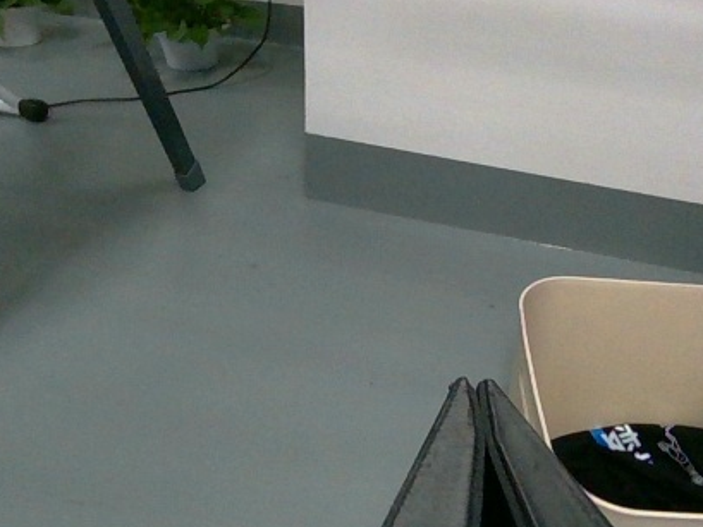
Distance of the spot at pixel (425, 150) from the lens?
108.8 cm
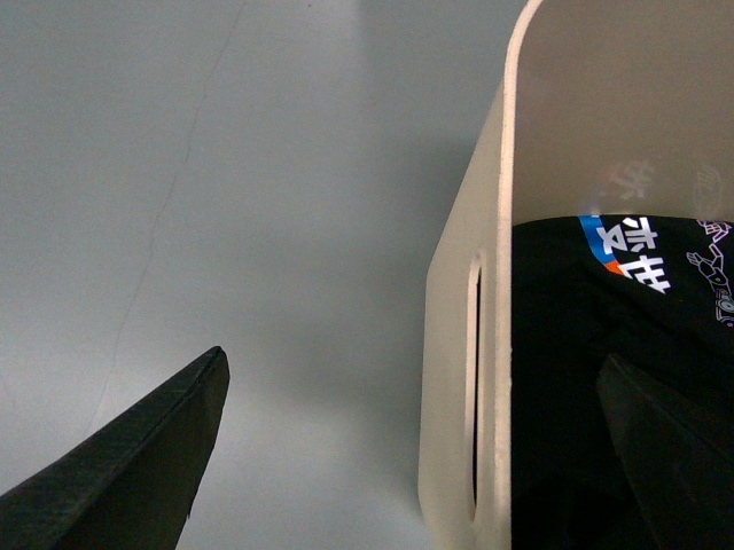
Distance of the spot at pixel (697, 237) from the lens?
29.7 cm
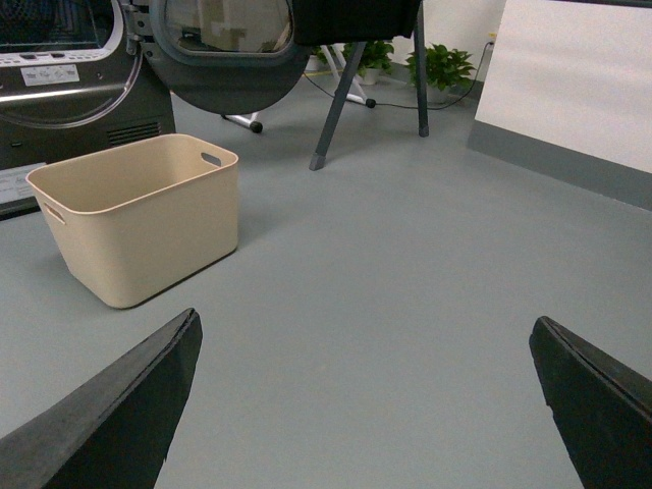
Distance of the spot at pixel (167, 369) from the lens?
8.1 cm
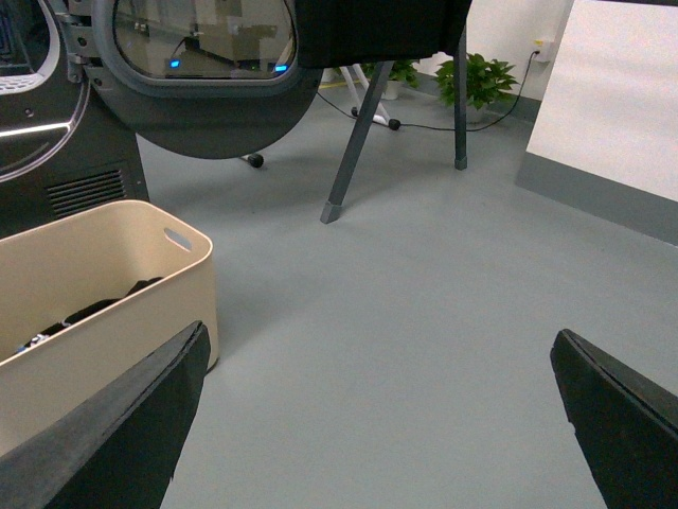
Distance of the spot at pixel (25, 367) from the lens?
47.2 cm
